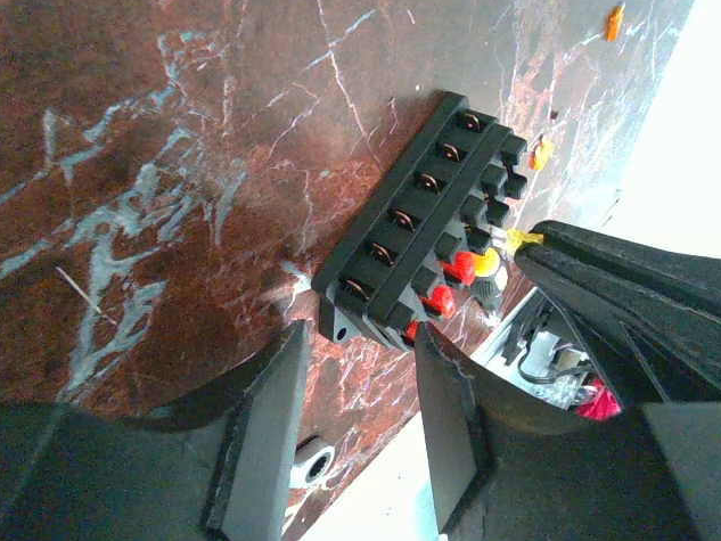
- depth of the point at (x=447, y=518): 93 mm
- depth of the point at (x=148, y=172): 92 mm
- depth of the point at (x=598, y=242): 136 mm
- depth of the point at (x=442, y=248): 152 mm
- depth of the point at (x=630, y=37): 347 mm
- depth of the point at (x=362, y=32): 123 mm
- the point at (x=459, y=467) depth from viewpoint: 80 mm
